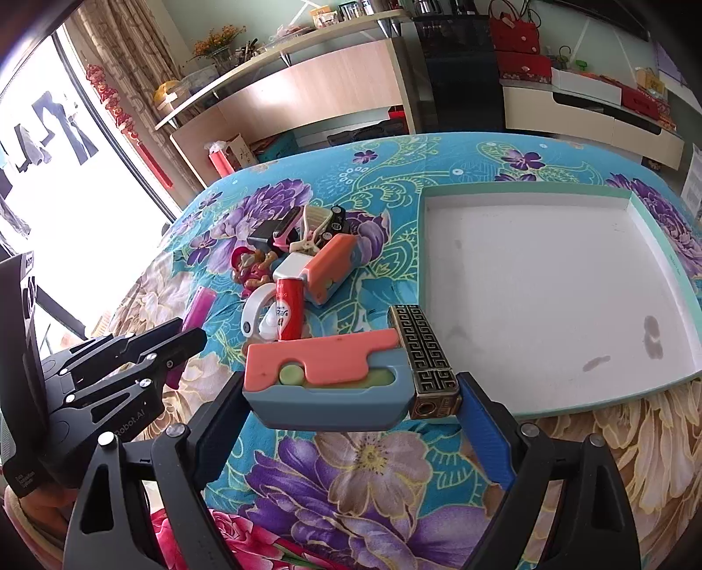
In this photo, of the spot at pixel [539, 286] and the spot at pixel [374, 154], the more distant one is the spot at pixel [374, 154].
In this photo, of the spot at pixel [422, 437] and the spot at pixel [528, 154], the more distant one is the spot at pixel [528, 154].
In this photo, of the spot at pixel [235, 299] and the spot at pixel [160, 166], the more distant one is the spot at pixel [160, 166].
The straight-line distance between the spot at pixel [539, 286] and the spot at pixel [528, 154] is 24.7 centimetres.
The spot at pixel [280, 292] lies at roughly 21.9 centimetres from the camera.
